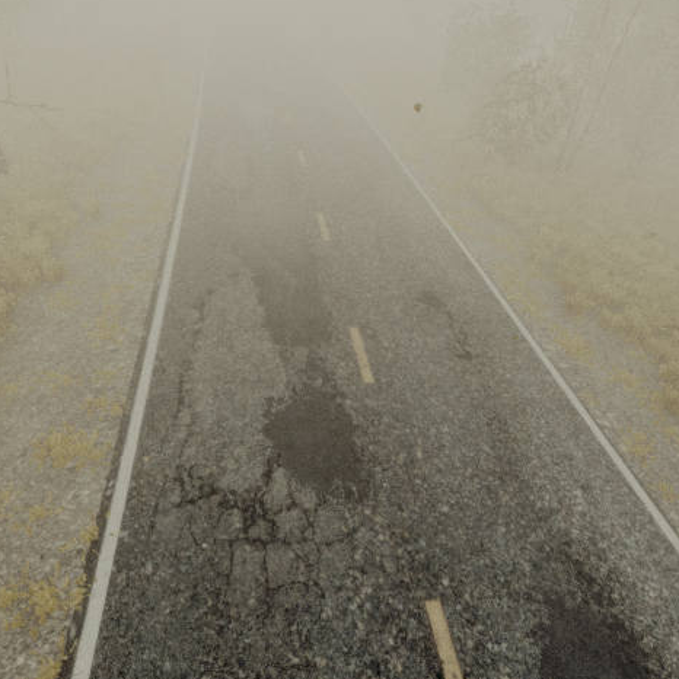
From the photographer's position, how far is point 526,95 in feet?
56.2

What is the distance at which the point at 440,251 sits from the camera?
11995 mm

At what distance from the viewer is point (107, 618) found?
4.65m

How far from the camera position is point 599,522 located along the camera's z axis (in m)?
6.32

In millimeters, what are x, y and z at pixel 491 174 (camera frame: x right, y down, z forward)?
(5193, -5628, 16527)

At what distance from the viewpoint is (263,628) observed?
4.70 metres

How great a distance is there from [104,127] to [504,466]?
17729mm

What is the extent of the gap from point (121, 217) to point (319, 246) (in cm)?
495

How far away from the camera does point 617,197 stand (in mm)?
16379

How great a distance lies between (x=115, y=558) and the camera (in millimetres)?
5133

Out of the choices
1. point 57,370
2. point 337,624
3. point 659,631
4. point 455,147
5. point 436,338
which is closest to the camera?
point 337,624

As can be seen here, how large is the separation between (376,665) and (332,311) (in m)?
6.09

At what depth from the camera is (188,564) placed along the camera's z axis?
5.14 m

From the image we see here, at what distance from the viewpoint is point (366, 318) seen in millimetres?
9211

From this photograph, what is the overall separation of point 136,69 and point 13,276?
18113 mm

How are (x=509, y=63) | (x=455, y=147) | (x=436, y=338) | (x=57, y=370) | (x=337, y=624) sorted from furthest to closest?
(x=509, y=63) > (x=455, y=147) > (x=436, y=338) > (x=57, y=370) > (x=337, y=624)

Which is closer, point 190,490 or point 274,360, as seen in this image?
point 190,490

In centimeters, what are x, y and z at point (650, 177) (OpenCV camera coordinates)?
(1178, -612, 1855)

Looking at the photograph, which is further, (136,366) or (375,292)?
(375,292)

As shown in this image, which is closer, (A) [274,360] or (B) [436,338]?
(A) [274,360]

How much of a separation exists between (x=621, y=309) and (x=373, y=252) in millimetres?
5948
